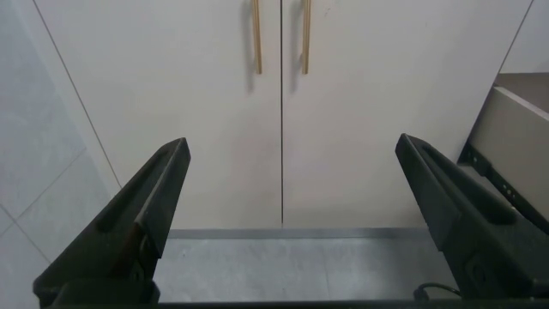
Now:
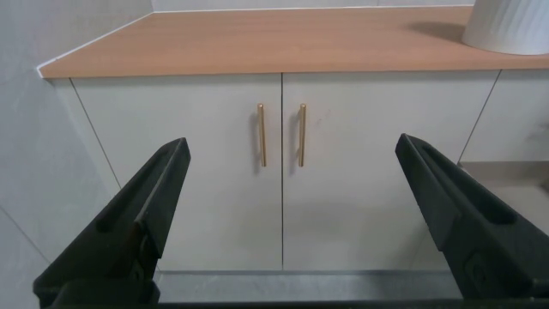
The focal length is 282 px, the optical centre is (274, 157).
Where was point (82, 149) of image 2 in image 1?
[37, 54]
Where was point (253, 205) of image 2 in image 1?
[247, 138]
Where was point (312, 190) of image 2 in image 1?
[318, 115]
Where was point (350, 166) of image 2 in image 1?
[364, 81]
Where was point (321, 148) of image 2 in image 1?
[329, 53]
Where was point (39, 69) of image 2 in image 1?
out of view
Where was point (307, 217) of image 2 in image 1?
[311, 155]
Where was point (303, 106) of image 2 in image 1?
out of view
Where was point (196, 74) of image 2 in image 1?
out of view
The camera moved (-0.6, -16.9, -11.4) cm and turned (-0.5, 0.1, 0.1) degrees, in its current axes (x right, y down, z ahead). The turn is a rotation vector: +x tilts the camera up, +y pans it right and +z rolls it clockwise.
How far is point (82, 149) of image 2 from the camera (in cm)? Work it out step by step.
Match in image 1: (37, 54)
Lens distortion: small
Without the rotation = (37, 54) rotated by (0.5, -0.1, -0.1) degrees = (35, 51)
Parallax in y = 51 - 149 = -98 px
Pixels from centre = 51 - 157 = -106 px
Depth = (focal length * move down - pixels from centre * move ahead) / parallax = (282 * (-16.9) - (-106) * (-11.4)) / (-98) = (-4765.8 - 1208.4) / (-98) = -5974.2 / (-98) = 61.0 cm
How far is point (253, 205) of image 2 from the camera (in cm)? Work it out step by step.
Match in image 1: (247, 138)
Lens distortion: small
Without the rotation = (247, 138) rotated by (0.5, -0.1, -0.1) degrees = (246, 136)
Parallax in y = 136 - 205 = -69 px
Pixels from centre = 136 - 157 = -21 px
Depth = (focal length * move down - pixels from centre * move ahead) / parallax = (282 * (-16.9) - (-21) * (-11.4)) / (-69) = (-4765.8 - 239.4) / (-69) = -5005.2 / (-69) = 72.5 cm
